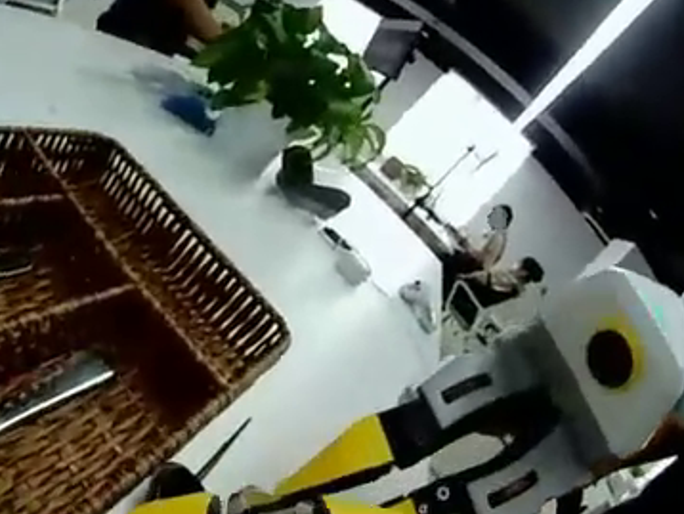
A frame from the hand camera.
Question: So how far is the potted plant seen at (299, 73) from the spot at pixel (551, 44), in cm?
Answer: 351.1 centimeters.

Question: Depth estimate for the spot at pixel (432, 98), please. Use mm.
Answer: 4579 millimeters.

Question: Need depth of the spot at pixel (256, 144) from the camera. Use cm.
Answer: 67.7 centimeters.

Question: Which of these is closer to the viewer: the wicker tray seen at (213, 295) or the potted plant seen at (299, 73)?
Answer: The wicker tray.

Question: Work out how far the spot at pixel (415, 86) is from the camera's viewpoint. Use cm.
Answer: 463.7 centimeters.

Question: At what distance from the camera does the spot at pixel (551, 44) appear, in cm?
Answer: 294.7 centimeters.

